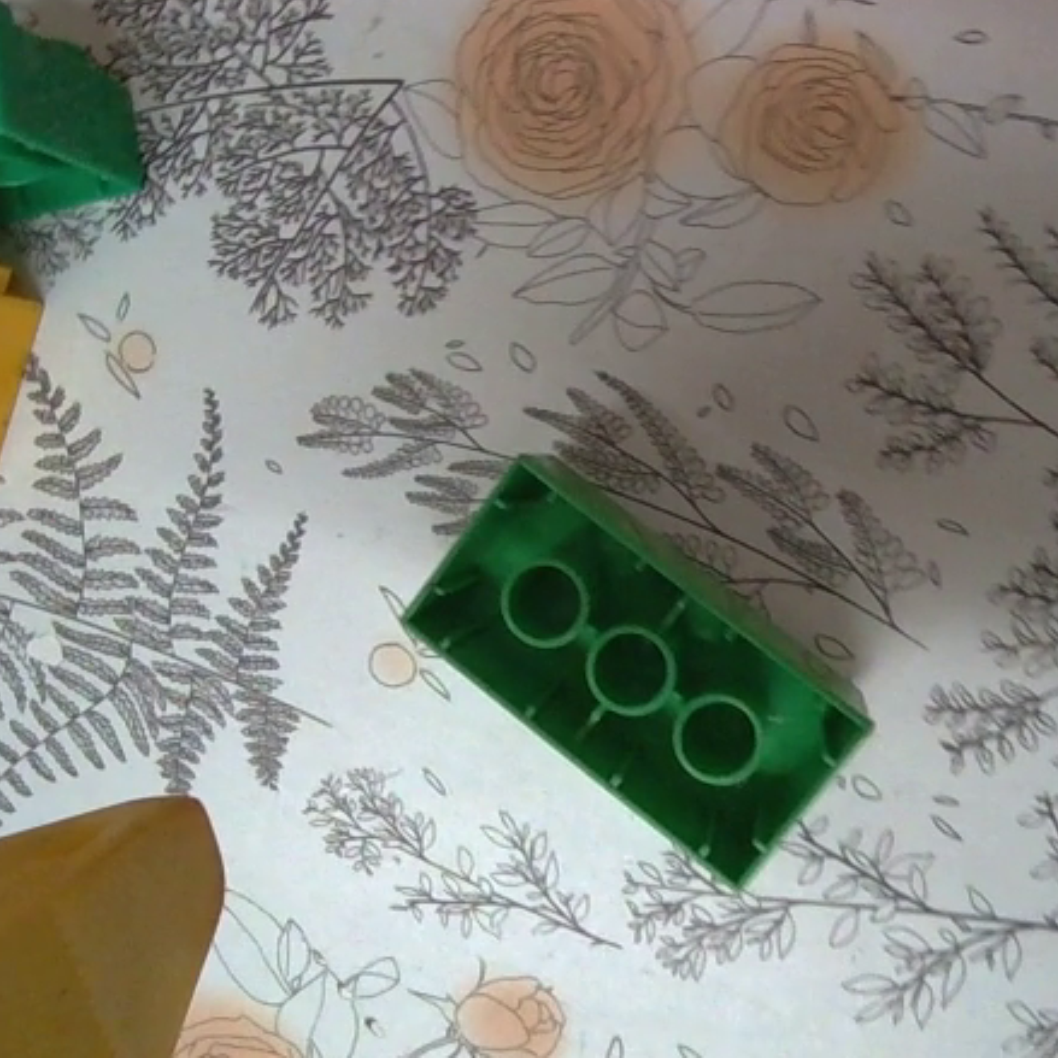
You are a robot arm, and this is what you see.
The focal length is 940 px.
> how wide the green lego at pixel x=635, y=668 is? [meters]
0.032 meters
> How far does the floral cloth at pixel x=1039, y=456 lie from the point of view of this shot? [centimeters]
14.9 centimeters
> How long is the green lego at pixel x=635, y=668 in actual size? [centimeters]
6.3 centimeters
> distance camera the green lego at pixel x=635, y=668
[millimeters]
143 millimeters
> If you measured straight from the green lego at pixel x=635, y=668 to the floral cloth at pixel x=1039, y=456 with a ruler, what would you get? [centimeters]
7.2 centimeters
